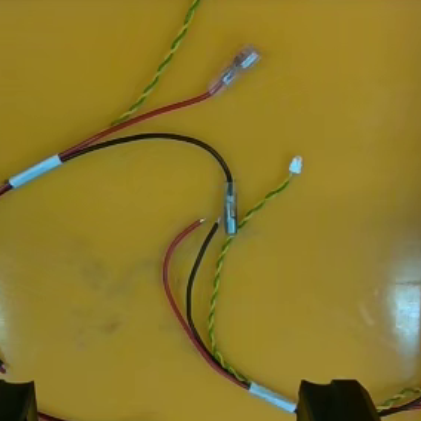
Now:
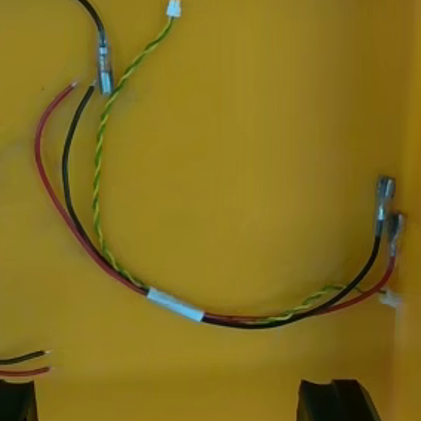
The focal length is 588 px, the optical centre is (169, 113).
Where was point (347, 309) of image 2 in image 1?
out of view
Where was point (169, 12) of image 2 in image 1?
[291, 168]
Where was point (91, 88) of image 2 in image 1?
[216, 224]
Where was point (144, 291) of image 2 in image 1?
[246, 385]
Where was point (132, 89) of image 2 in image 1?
[252, 228]
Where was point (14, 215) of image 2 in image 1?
[139, 320]
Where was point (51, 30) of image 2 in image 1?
[184, 177]
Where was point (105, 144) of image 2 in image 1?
[224, 269]
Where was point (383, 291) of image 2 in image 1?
out of view
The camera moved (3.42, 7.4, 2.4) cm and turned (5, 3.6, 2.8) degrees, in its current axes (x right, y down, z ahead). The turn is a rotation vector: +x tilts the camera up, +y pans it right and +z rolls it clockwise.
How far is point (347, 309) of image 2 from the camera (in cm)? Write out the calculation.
Match in image 1: out of view, so can't triangulate
Estimated depth ~ 23.6 cm
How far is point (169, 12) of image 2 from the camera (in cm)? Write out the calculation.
Match in image 1: (291, 168)
Lens distortion: small
With the camera's turn undone = (291, 168) rotated by (-5, -3.6, -2.8) degrees = (258, 214)
Shift in y = 214 - 12 = 202 px
Pixels from centre = 214 - 113 = 101 px
Depth = (focal length * move down - pixels from centre * move ahead) / shift = (588 * 7.4 - 101 * 2.4) / 202 = (4351.2 - 242.4) / 202 = 4108.8 / 202 = 20.3 cm
